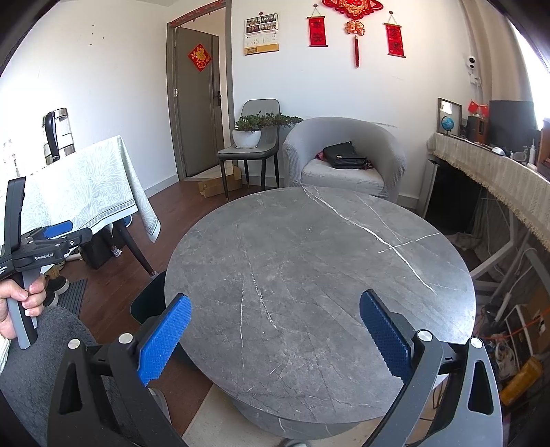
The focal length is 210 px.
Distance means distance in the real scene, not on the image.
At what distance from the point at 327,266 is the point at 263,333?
0.125 meters

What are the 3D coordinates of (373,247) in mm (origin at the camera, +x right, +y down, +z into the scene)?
(153, 23, 301)

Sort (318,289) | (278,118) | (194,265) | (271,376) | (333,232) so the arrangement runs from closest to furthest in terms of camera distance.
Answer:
1. (271,376)
2. (318,289)
3. (194,265)
4. (333,232)
5. (278,118)

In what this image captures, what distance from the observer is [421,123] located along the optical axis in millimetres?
1191

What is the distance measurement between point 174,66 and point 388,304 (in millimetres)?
2750

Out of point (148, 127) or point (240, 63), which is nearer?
point (240, 63)

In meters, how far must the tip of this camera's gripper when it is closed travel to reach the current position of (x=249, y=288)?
0.122

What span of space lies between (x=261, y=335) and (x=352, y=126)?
1.580m

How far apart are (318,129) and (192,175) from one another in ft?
5.785

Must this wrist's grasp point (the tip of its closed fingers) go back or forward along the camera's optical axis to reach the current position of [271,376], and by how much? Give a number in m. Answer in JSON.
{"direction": "forward", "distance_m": 0.022}

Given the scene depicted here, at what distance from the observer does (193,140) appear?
92.33 inches

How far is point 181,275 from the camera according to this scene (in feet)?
0.853

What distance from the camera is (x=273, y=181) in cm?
193.2

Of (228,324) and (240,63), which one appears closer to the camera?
(228,324)

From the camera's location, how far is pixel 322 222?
14.47 inches

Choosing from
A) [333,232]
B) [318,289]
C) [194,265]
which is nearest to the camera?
[318,289]

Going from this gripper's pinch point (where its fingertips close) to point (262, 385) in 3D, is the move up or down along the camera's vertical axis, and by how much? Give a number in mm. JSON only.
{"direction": "down", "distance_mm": 93}

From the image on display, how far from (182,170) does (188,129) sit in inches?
20.86

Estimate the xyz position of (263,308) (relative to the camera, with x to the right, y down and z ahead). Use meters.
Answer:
(-0.012, 0.082, 0.218)

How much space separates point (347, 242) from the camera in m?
0.314

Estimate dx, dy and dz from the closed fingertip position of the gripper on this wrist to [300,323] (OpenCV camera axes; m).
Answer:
(0.025, 0.056, 0.071)

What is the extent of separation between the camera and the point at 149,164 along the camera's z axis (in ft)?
6.221

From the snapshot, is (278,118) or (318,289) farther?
(278,118)

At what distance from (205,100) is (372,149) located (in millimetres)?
2211

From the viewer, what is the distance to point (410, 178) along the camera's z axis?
1448 mm

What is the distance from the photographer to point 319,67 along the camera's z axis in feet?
4.144

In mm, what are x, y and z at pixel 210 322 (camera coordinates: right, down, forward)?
(-67, 95, 200)
